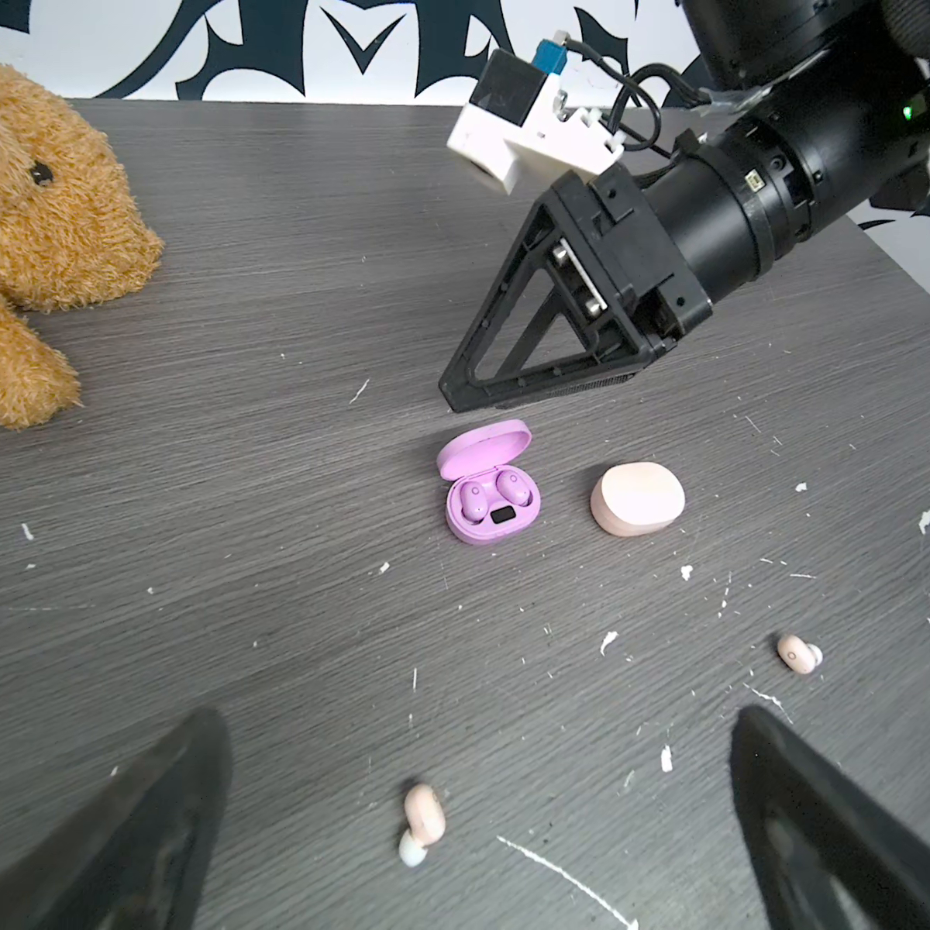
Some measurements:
Give the horizontal direction the tiny peach earbud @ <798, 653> has to move in to be centred in the image. left
Image-space vertical direction needed to move the lilac charging case @ <473, 459> onto the tiny peach earbud: up or down? down
in this photo, which way does the lilac charging case @ <473, 459> have to slide to end up at the tiny peach earbud: right or left? right
